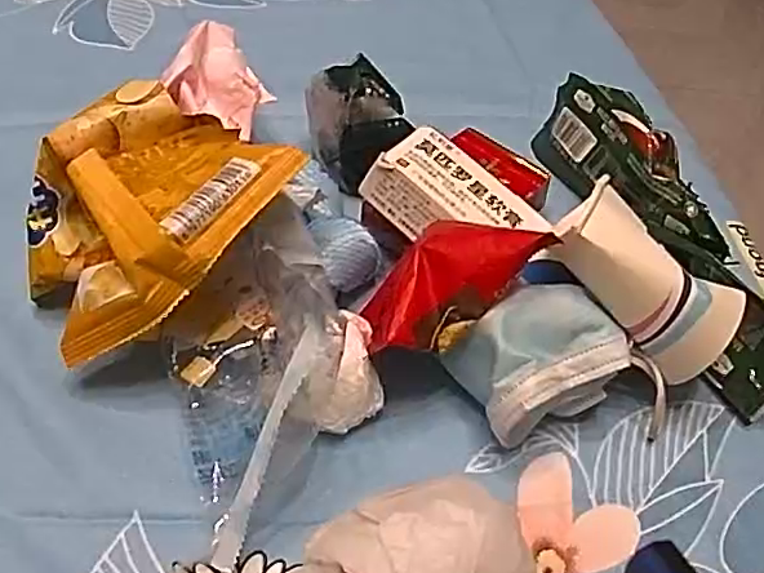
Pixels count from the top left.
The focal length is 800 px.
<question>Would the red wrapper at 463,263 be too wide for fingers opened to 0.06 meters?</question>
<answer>no</answer>
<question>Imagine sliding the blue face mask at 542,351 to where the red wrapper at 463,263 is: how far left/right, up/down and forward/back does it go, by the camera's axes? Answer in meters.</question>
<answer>left by 0.03 meters; up by 0.03 meters; back by 0.00 meters</answer>
